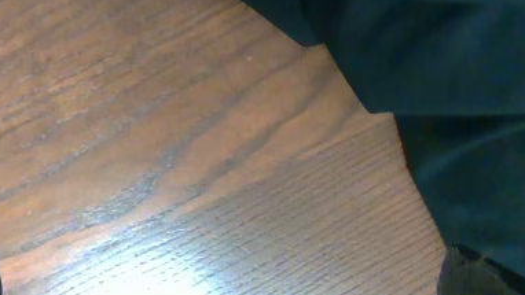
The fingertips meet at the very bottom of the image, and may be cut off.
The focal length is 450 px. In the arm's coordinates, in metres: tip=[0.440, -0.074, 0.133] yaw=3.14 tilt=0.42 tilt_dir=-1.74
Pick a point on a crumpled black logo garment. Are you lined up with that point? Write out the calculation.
Crumpled black logo garment: pixel (495, 28)
Spot straight below the gripper: (197, 184)
Error right in the image ≈ 0.138 m
Error up in the image ≈ 0.077 m
Image right, in the arm's axes = (cos(yaw), sin(yaw)) = (cos(3.14), sin(3.14)) = (-1.000, 0.002)
Image up, in the arm's axes = (-sin(yaw), cos(yaw)) = (-0.002, -1.000)
Move = error right × image right + error up × image up = 0.138 × (-1.000, 0.002) + 0.077 × (-0.002, -1.000) = (-0.138, -0.077) m
New position = tip + move = (0.440, -0.074) + (-0.138, -0.077) = (0.302, -0.151) m
Length of the move = √((-0.138)² + (-0.077)²) = 0.158 m
Lined up (within 0.02 m)? 0.158 ≥ 0.02, so no
